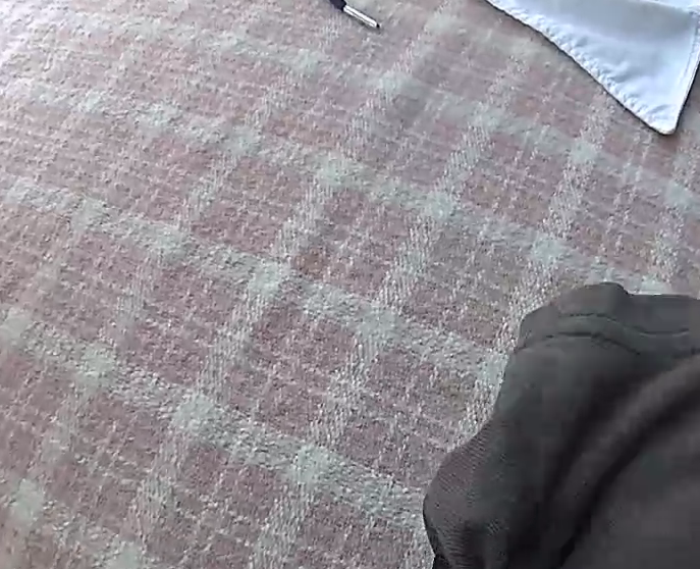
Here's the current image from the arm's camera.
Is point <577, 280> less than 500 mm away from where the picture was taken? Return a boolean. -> True
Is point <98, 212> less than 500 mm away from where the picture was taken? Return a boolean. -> True
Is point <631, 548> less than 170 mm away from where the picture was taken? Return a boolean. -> True
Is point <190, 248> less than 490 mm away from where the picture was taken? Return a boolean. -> True
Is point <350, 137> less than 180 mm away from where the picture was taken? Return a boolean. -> False
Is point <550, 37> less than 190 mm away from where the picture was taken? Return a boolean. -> False
